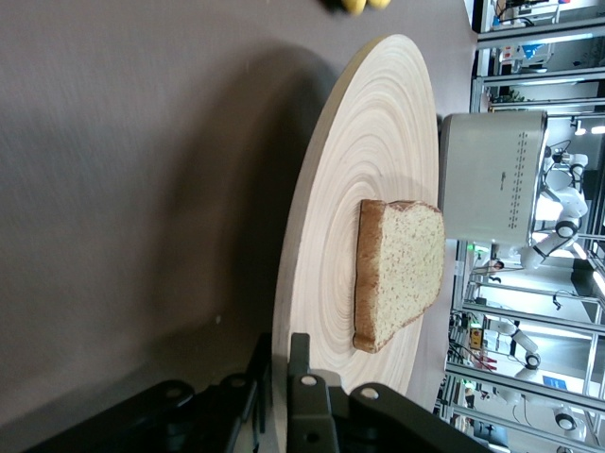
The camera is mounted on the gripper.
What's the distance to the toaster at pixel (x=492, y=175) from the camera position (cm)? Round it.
Approx. 64cm.
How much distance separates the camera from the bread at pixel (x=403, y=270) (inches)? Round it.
Approx. 11in.
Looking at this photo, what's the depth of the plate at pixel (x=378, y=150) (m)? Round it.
Approx. 0.24m.
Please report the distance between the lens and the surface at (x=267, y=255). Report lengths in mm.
Approx. 209mm.
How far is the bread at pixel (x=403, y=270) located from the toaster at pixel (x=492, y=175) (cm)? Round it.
Approx. 46cm.
